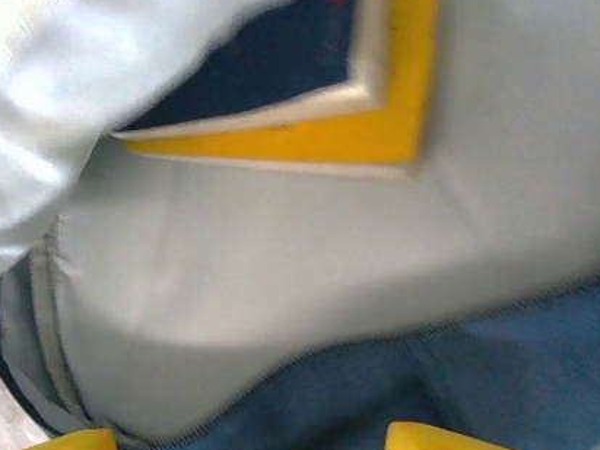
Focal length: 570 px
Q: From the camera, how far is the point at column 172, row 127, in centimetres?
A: 23.0 cm
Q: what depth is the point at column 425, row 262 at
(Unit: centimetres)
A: 21.0 cm
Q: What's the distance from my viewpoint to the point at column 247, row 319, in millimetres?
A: 255 mm
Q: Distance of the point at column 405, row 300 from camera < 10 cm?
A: no
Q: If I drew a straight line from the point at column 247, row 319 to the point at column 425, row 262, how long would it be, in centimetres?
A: 8.7 cm
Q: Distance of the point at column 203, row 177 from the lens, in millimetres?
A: 277 mm
